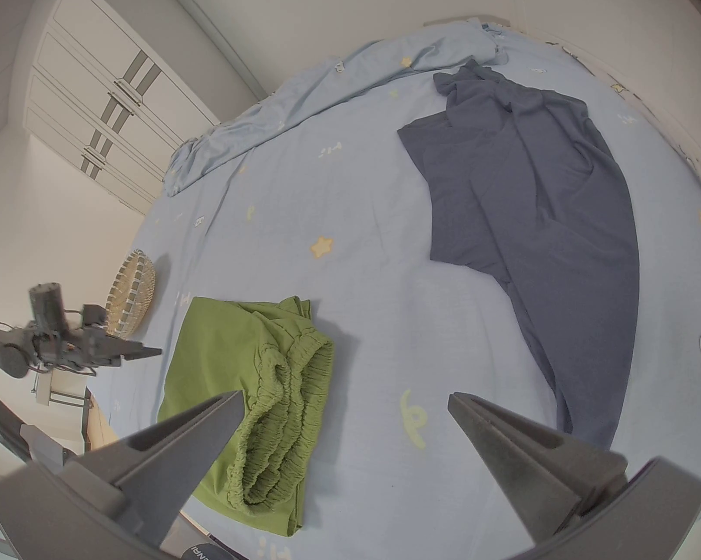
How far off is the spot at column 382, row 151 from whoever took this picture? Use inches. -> 13.7 inches.
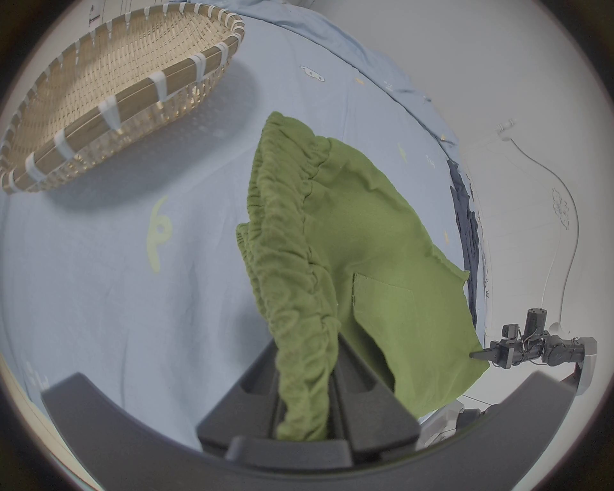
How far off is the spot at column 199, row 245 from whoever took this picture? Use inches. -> 4.1 inches.
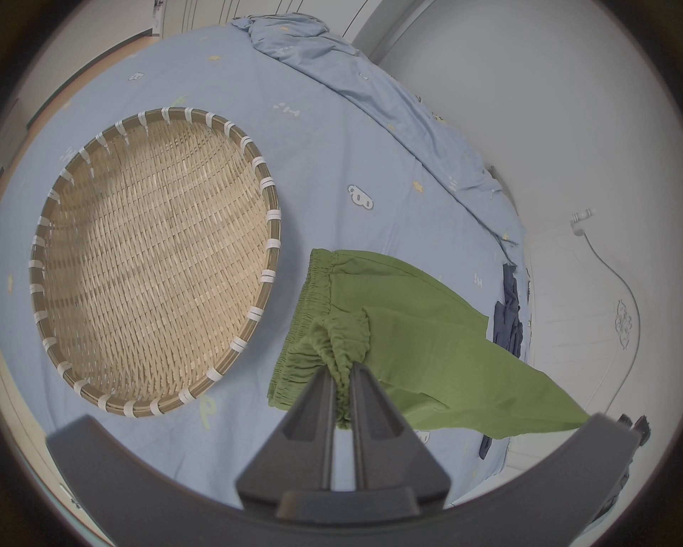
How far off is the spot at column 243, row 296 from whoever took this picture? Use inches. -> 6.6 inches.
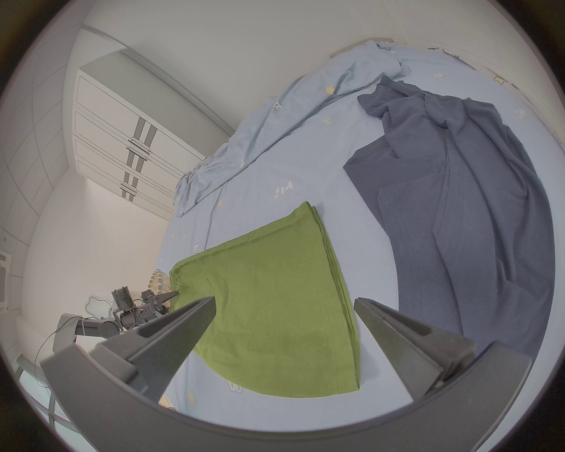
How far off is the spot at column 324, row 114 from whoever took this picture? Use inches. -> 14.8 inches.
